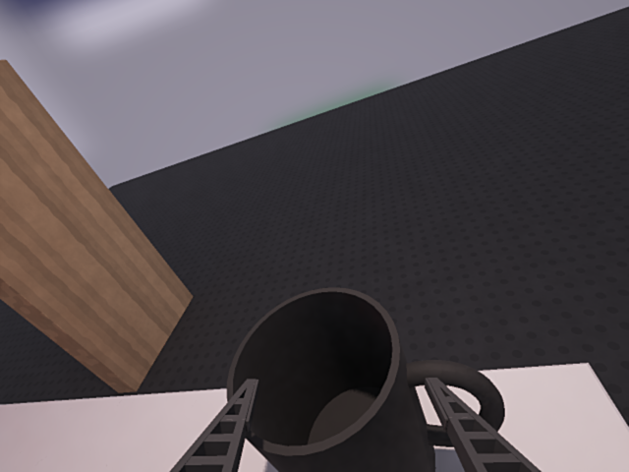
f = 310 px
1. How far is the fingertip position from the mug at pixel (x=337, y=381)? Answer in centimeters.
Something like 10.5 cm.
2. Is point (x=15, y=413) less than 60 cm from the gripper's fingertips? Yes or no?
Yes
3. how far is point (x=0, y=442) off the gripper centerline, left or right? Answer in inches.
Approximately 12.7 in to the left.
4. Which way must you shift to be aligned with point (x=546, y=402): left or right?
I'm going with right.
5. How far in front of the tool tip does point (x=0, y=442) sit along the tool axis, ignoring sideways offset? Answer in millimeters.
About 146 mm along the axis.
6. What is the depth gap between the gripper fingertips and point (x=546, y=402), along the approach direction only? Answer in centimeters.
Approx. 4.7 cm.
